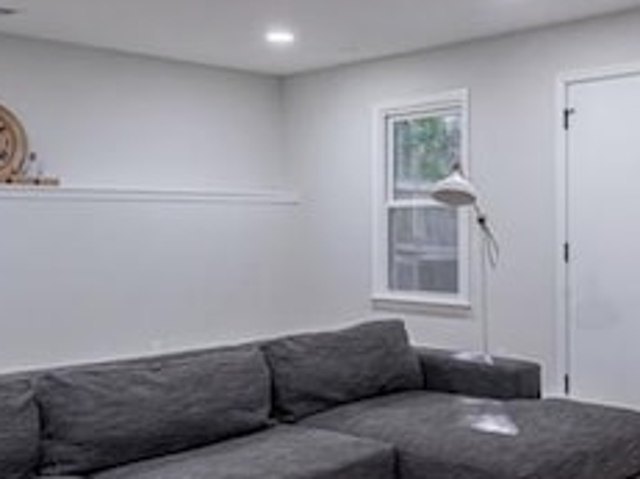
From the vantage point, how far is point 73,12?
209 inches

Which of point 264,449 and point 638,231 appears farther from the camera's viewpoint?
point 638,231

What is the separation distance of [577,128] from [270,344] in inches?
91.9

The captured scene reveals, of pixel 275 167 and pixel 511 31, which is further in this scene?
pixel 275 167

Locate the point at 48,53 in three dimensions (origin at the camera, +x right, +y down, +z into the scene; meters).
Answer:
(-1.77, -1.26, 6.18)

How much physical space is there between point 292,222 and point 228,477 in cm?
430

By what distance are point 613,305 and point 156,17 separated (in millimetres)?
3210

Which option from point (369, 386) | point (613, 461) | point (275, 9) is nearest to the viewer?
point (613, 461)

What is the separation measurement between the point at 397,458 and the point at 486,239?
255 centimetres

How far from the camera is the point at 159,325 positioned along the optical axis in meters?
6.31

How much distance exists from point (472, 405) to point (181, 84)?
401cm

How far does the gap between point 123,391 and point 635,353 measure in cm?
285

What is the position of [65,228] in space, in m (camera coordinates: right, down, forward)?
(-1.55, -0.08, 5.82)

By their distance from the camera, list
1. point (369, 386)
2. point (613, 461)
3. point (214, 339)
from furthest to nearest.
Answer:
point (214, 339) > point (369, 386) > point (613, 461)

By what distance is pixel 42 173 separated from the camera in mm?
6173

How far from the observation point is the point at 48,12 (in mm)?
5337

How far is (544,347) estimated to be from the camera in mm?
5235

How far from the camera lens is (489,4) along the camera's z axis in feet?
15.5

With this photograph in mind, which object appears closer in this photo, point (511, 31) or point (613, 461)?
point (613, 461)

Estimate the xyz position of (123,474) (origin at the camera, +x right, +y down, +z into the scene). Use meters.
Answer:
(-0.63, 0.79, 3.09)

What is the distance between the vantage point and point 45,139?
20.3 ft

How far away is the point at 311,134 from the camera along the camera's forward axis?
23.3ft

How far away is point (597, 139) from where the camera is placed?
15.9ft
